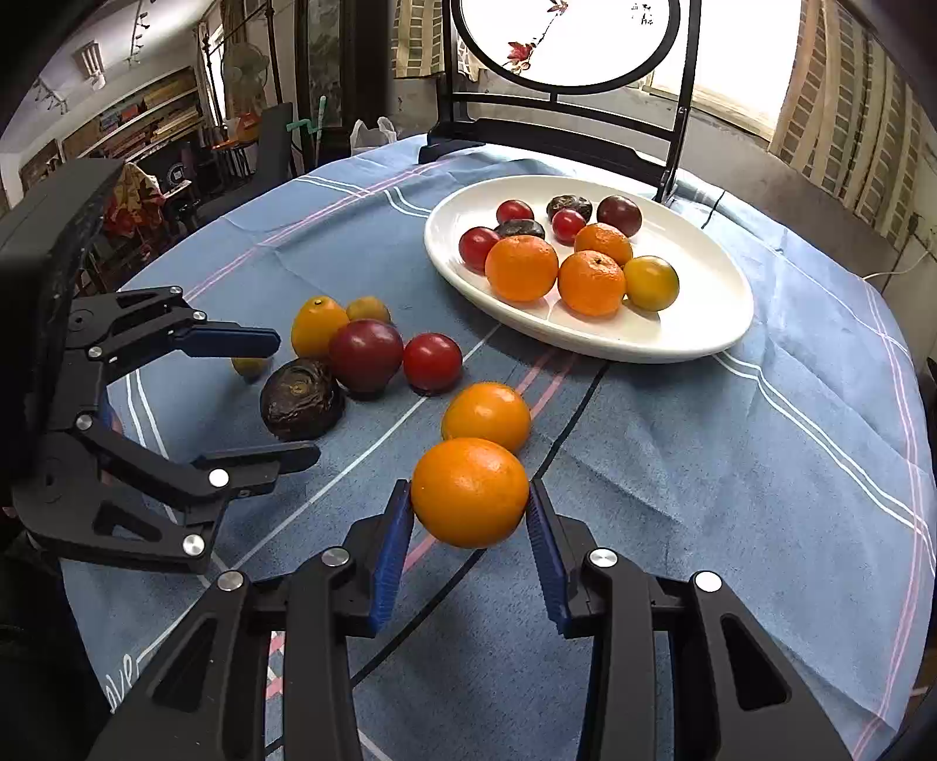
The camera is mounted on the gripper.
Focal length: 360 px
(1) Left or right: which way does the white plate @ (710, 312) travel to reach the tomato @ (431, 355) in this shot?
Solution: left
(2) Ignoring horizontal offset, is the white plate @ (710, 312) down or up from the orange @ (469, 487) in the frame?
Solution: up
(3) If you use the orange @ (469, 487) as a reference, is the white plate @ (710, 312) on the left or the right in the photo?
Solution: right
